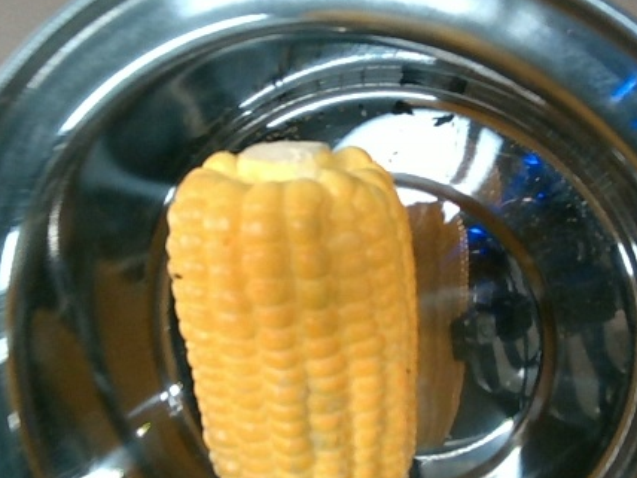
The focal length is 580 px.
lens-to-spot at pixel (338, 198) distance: 11 centimetres
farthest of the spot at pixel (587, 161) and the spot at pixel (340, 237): the spot at pixel (587, 161)
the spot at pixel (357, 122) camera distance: 20 centimetres
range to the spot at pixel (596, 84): 14 centimetres
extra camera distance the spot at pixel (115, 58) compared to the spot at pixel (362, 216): 6 centimetres
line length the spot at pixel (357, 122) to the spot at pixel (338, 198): 10 centimetres
